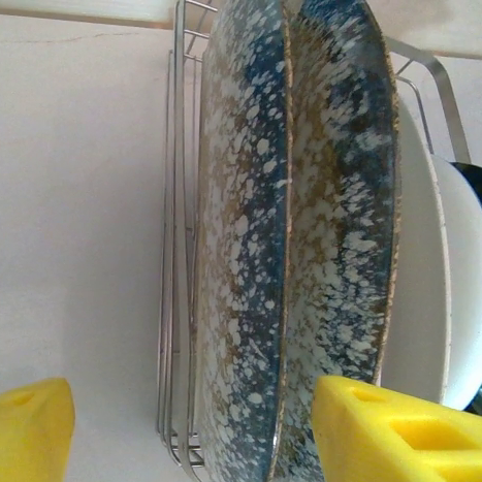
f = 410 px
Estimate the distance from the camera to the speckled plate seen at (312, 87). Measure in centimeters. Answer: Around 14.0 centimeters.
Am I supposed to move up or down in my camera frame to point at the speckled plate seen at (312, 87)? Answer: Up.
Is the dish rack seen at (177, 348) left or right of the gripper, and by how much? Measure in centimeters. Answer: Left 1.0 centimeters.
left or right of the gripper, the speckled plate seen at (312, 87)? Answer: Right.
How far ahead along the tool axis is the dish rack from the TCP? Measure in centimeters. Answer: Around 20.4 centimeters.
